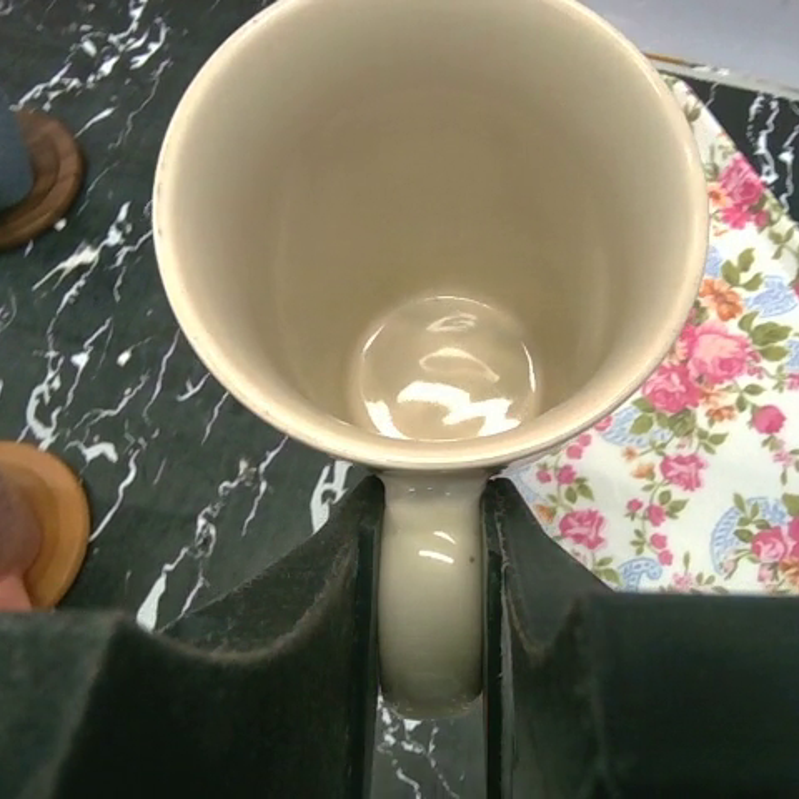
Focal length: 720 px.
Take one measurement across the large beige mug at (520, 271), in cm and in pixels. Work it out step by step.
Physical size ≈ 8.1 cm
Edge pixels: (261, 415), (701, 172)
Size in pixels = √((701 - 261)² + (415 - 172)²) = 503 px
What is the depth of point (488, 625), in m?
0.121
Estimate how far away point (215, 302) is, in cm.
12.0
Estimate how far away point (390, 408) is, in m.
0.172
